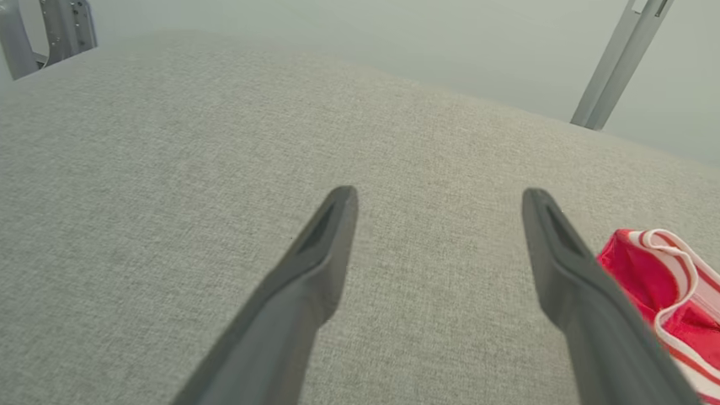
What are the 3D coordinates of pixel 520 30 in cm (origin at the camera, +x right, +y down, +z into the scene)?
(27.7, -30.1, 66.7)

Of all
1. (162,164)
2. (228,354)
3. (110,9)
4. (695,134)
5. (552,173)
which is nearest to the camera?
(228,354)

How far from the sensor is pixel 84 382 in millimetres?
185

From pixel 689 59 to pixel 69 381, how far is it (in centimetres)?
88.4

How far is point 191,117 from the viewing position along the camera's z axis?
325 millimetres

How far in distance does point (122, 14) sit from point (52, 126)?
0.663 metres

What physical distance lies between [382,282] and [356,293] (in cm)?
1.6

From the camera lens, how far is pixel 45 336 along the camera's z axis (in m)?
0.196

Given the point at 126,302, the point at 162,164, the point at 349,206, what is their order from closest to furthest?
the point at 349,206 → the point at 126,302 → the point at 162,164

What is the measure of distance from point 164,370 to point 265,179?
125 mm

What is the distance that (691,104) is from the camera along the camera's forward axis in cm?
66.5

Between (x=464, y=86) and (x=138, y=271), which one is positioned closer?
(x=138, y=271)

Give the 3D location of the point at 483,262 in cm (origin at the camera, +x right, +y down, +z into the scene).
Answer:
(7.5, 3.6, 24.4)

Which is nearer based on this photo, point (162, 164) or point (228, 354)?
point (228, 354)

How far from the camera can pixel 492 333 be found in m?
0.211

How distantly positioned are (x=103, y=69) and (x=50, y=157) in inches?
5.46

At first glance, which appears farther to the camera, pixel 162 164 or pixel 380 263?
pixel 162 164

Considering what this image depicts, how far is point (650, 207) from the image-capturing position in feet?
1.014

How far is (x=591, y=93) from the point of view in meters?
0.699

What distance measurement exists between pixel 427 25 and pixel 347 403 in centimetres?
66.7

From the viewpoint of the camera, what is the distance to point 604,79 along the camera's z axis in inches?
26.73

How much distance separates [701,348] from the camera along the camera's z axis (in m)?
0.190

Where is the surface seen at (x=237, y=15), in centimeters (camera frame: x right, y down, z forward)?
(-22.5, -34.7, 77.9)
